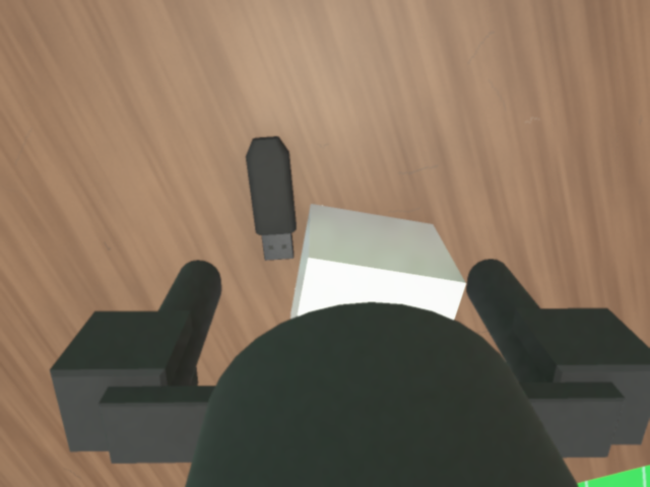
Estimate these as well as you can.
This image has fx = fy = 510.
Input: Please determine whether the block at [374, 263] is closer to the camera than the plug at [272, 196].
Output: Yes
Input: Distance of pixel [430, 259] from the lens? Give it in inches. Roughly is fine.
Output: 7 inches
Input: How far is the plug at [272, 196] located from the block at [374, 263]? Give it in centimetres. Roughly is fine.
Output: 5 centimetres
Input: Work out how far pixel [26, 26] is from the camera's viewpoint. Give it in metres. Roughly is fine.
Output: 0.18 metres
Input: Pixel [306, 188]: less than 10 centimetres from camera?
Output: No
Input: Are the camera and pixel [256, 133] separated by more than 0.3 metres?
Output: No
